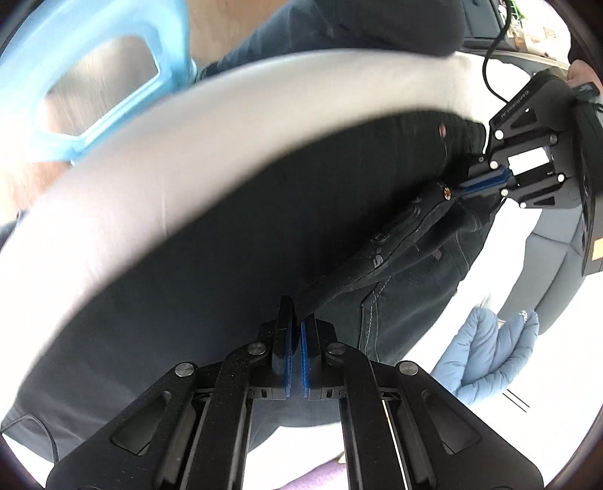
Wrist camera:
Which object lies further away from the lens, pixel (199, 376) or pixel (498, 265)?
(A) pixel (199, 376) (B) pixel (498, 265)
B
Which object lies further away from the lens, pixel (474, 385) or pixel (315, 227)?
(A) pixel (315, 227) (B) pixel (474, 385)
B
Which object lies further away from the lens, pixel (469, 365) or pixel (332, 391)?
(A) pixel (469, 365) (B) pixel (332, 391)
A
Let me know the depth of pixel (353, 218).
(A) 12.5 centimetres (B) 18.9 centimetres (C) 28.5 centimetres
A
